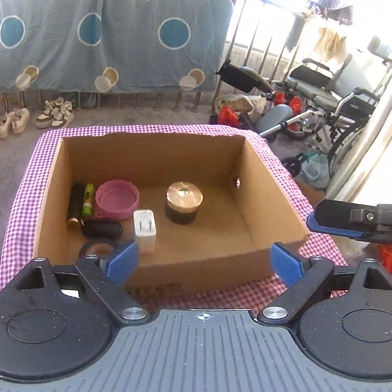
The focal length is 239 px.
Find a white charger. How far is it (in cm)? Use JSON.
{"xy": [144, 230], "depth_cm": 29.8}
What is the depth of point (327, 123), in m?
1.12
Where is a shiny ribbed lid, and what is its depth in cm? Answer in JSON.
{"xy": [184, 203], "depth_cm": 35.4}
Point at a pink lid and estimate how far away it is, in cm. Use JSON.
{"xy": [116, 198], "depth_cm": 36.9}
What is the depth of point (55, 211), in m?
0.25
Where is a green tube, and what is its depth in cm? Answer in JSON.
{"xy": [87, 200], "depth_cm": 34.6}
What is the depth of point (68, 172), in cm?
32.7
